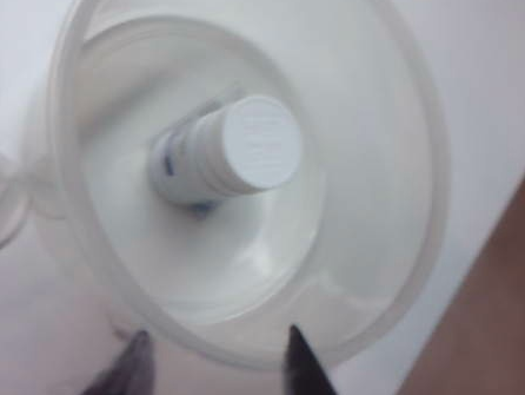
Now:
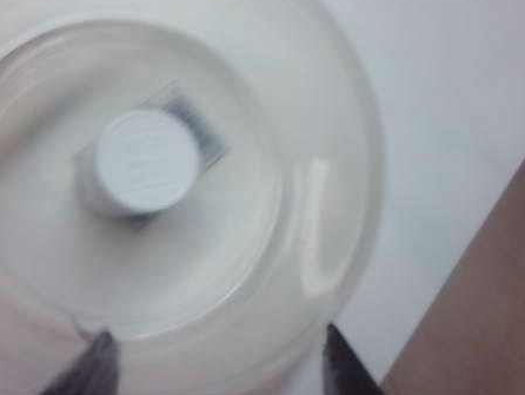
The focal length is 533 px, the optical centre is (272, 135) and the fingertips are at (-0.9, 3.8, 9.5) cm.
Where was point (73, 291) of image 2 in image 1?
[140, 271]
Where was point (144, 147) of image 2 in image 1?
[260, 130]
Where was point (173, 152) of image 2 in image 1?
[285, 138]
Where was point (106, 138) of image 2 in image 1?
[231, 116]
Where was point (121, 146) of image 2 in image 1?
[243, 126]
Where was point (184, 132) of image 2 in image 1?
[293, 120]
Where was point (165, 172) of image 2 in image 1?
[276, 156]
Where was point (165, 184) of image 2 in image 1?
[276, 165]
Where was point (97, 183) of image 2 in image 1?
[218, 157]
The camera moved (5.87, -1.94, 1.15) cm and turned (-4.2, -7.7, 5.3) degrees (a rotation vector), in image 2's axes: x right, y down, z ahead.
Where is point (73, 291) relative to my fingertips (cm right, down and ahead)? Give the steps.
Same point in image 1: (140, 271)
Lens distortion: small
Without the rotation = (140, 271) rotated by (4.2, 7.7, -5.3) degrees = (226, 235)
Parallax in x = 226 − 73 = 153 px
Pixels from centre = 226 − 272 = -46 px
Depth = (focal length × move right − pixels from centre × move ahead) / parallax = (533 × 5.87 − (-46) × 1.15) / 153 = (3128.71 − (-52.9)) / 153 = 3181.61 / 153 = 20.8 cm
Right of the camera = (x − centre x) × depth / focal length = (73 − 272) × 20.8 / 533 = -7.8 cm
Down from the camera = (y − centre y) × depth / focal length = (291 − 135) × 20.8 / 533 = 6.1 cm
Offset = (right, down, depth) − fingertips = (-7.8, 6.1, 20.8) − (-0.9, 3.8, 9.5) = (-6.9, 2.3, 11.3) cm
Between the fingers? no
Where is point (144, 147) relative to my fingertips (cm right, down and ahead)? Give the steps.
Same point in image 1: (260, 130)
Lens distortion: small
Without the rotation = (260, 130) rotated by (4.2, 7.7, -5.3) degrees = (330, 88)
Parallax in x = 330 − 144 = 186 px
Pixels from centre = 330 − 272 = 58 px
Depth = (focal length × move right − pixels from centre × move ahead) / parallax = (533 × 5.87 − 58 × 1.15) / 186 = (3128.71 − 66.7) / 186 = 3062.01 / 186 = 16.5 cm
Right of the camera = (x − centre x) × depth / focal length = (144 − 272) × 16.5 / 533 = -4.0 cm
Down from the camera = (y − centre y) × depth / focal length = (147 − 135) × 16.5 / 533 = 0.4 cm
Offset = (right, down, depth) − fingertips = (-4.0, 0.4, 16.5) − (-0.9, 3.8, 9.5) = (-3.1, -3.4, 7.0) cm
Between the fingers? no
